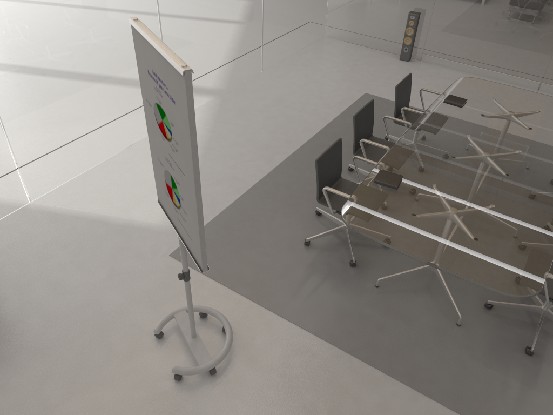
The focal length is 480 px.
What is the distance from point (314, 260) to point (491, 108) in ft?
7.66

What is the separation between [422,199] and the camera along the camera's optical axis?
11.3 ft

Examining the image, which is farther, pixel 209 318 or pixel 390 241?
pixel 209 318

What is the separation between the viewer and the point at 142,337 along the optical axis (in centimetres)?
331

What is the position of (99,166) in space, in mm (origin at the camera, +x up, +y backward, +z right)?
(418, -4907, -1818)

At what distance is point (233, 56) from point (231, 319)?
153 inches

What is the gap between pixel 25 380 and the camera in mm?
3034

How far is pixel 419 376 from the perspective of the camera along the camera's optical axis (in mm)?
3141

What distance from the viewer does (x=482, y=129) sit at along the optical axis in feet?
14.1

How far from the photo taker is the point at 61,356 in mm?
3179

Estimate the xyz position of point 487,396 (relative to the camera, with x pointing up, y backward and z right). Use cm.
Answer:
(-120, -305, 134)

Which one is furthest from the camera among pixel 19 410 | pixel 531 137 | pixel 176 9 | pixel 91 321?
pixel 176 9

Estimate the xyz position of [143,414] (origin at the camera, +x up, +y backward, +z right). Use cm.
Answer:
(-125, -289, -80)

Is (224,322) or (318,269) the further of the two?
(318,269)

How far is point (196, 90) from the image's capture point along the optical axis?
5833 mm

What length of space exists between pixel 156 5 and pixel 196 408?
383 centimetres

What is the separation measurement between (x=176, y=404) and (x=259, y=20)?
5075 mm

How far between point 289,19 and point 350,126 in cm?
231

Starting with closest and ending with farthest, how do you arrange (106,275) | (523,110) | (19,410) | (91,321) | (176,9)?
1. (19,410)
2. (91,321)
3. (106,275)
4. (523,110)
5. (176,9)

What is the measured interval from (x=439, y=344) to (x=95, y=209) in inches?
123

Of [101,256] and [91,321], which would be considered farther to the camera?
[101,256]

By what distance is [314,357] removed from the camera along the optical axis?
323cm

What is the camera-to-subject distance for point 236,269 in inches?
151
